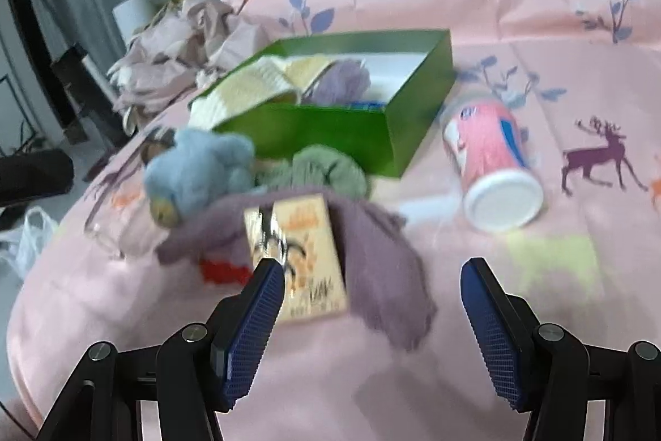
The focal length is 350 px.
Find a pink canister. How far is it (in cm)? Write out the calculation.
Position in the image: (490, 158)
Opposite edges: (458, 174), (524, 155)
Apparent span = sqrt((524 - 458)^2 + (174 - 155)^2) = 69 px
Actual span: about 4.8 cm
Depth = focal length * actual span / apparent span = 350 * 4.8 / 69 = 24.3 cm
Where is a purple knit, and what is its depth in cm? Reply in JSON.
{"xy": [383, 256], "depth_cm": 20.1}
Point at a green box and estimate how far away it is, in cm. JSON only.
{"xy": [321, 130], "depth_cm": 30.2}
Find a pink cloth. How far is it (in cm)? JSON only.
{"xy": [632, 266], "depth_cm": 18.0}
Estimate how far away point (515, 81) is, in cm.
40.1
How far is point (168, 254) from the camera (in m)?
0.213
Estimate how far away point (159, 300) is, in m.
0.236
